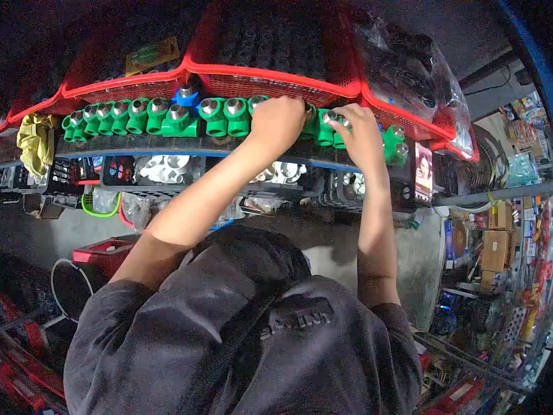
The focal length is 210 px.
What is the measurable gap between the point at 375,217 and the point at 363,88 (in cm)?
21.3

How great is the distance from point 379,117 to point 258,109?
275 mm

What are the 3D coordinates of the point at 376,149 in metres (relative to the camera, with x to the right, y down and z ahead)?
(0.152, -0.088, 0.290)

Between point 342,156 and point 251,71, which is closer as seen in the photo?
point 251,71

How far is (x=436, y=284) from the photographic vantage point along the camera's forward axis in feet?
5.204

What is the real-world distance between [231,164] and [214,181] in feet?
0.102

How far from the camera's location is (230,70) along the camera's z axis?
0.241 metres

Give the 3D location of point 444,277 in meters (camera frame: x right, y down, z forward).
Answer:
(1.773, 0.696, 1.600)

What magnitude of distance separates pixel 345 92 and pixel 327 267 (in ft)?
4.068

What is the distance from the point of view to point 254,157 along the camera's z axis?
0.262 m

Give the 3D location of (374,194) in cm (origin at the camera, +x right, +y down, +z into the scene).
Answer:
(15.2, -2.1, 30.6)

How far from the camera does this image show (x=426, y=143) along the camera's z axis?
44.0 centimetres

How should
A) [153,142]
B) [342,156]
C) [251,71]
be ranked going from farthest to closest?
[342,156]
[153,142]
[251,71]

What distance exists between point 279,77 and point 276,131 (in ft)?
0.272

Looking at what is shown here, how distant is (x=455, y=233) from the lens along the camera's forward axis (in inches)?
60.04

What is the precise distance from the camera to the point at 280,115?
258 mm

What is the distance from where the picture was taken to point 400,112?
11.60 inches

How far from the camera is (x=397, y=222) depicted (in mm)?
946

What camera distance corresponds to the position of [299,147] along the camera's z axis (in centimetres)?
37.9

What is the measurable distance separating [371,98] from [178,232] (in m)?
0.357

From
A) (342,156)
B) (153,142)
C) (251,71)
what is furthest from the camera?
(342,156)
